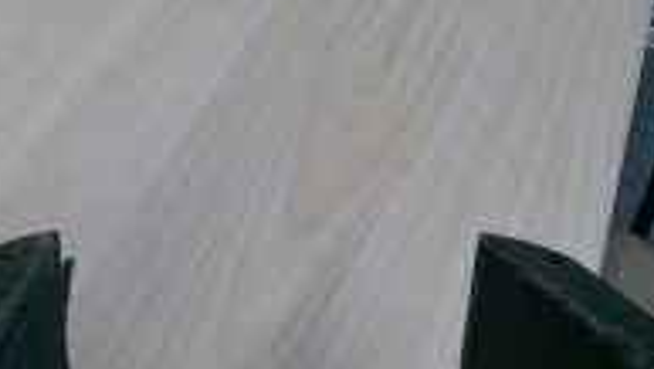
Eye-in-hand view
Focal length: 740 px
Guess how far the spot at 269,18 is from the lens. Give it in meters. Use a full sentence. The estimated depth of the spot at 269,18 from the camera is 0.220 meters.
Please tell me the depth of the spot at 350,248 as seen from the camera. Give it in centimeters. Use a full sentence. Relative to the camera, the spot at 350,248 sits at a depth of 17.9 centimeters.
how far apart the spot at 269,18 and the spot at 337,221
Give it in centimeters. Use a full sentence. The distance of the spot at 269,18 from the spot at 337,221 is about 7.2 centimeters.
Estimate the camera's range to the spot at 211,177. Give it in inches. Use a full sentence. The camera is separated from the spot at 211,177 by 7.2 inches.
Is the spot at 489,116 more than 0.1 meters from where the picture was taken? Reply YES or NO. YES.
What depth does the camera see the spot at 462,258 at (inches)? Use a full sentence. From where the picture was taken, the spot at 462,258 is about 7.2 inches away.
